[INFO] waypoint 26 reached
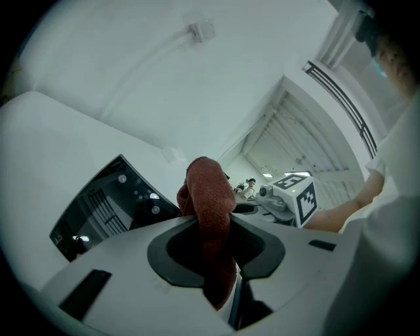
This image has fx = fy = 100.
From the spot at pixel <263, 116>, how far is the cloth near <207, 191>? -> Taking depth into account, the spot at pixel <263, 116> and the cloth near <207, 191> are 254.3 cm apart.
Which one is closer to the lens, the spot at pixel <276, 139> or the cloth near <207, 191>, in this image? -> Looking at the spot at pixel <276, 139> and the cloth near <207, 191>, what sits nearer the lens is the cloth near <207, 191>.
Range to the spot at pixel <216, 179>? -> The distance between the camera and the spot at pixel <216, 179> comes out to 10.0 cm.
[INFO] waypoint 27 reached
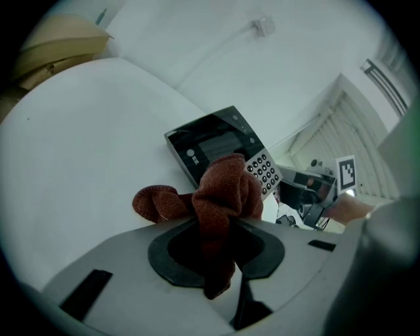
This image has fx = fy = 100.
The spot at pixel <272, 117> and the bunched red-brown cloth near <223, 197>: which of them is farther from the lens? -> Measured from the camera, the farther of the spot at pixel <272, 117> and the bunched red-brown cloth near <223, 197> is the spot at pixel <272, 117>.
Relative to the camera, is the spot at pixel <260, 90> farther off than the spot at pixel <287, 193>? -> Yes.
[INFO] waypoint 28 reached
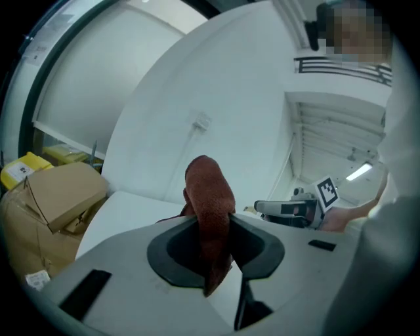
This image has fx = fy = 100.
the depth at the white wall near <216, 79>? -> The white wall near <216, 79> sits 48.7 cm from the camera.
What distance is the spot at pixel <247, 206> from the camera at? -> From the look of it, the spot at pixel <247, 206> is 129.0 cm from the camera.
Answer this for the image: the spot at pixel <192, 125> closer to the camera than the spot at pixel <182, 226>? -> No.
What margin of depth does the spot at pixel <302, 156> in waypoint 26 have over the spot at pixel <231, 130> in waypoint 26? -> The distance from the camera to the spot at pixel <302, 156> in waypoint 26 exceeds that to the spot at pixel <231, 130> in waypoint 26 by 72.4 cm.
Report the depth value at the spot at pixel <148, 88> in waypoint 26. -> The distance between the camera and the spot at pixel <148, 88> in waypoint 26 comes out to 28.0 cm.
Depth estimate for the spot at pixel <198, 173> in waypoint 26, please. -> The camera sees the spot at pixel <198, 173> in waypoint 26 at a depth of 10.3 cm.
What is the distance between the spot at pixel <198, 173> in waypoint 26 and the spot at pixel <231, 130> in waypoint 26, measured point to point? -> The straight-line distance between the spot at pixel <198, 173> in waypoint 26 and the spot at pixel <231, 130> in waypoint 26 is 133.9 cm.
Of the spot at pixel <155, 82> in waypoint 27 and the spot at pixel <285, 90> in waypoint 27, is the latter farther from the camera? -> Yes.
